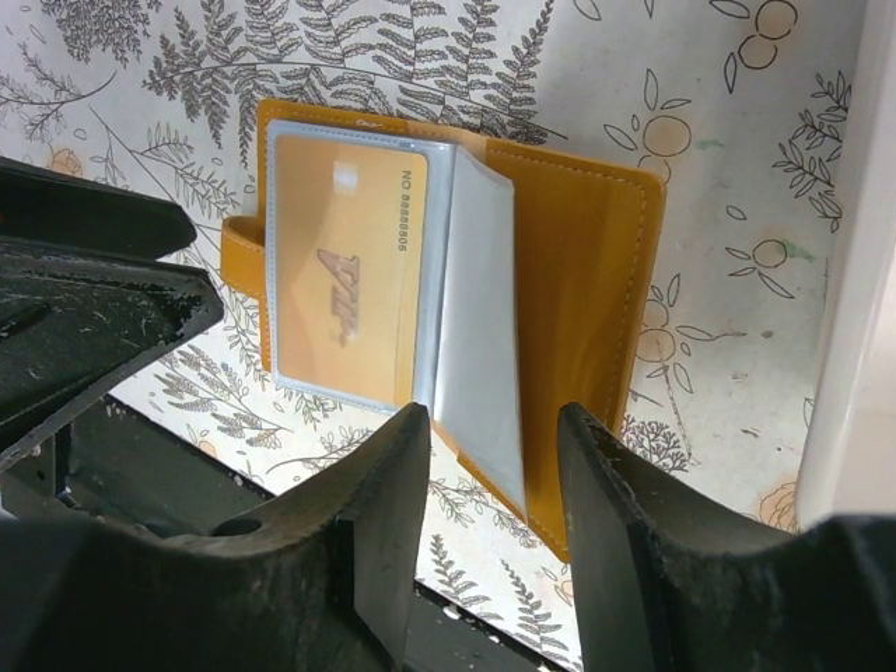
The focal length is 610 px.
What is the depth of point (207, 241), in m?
0.237
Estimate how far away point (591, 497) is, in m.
0.095
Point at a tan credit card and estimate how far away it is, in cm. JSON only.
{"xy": [347, 196], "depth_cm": 19.2}
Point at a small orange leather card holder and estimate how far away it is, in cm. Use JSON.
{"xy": [587, 202], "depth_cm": 14.5}
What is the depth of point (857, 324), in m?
0.159
